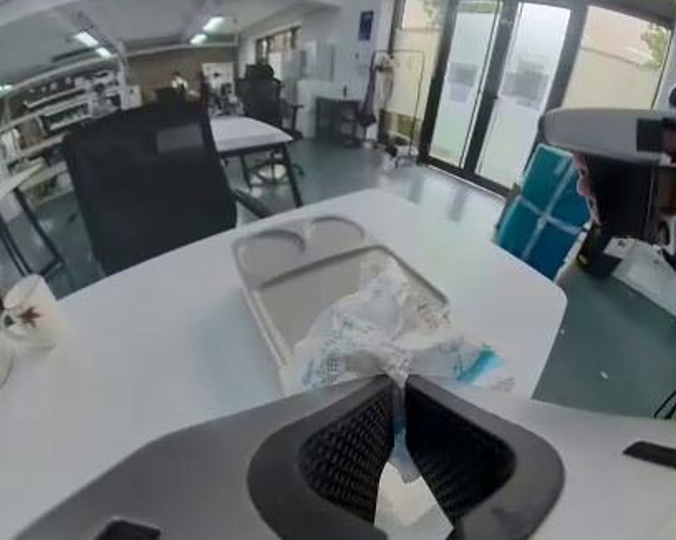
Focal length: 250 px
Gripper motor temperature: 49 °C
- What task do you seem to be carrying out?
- You seem to be picking up a crumpled wrapper from the tray or placing it there.
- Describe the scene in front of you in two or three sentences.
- A white table holds a grey compartment tray, with a crumpled printed wrapper held in the gripper over it and a white mug off to the left. Behind the table are a black mesh office chair, another desk and shelving in a large room with a grey-green floor. Glass doors, a clothes rack and a blue-green box are toward the right.
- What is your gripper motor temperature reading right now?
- 49 °C
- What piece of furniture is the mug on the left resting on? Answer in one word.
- Table
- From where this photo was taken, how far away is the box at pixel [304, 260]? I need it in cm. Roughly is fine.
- 34 cm
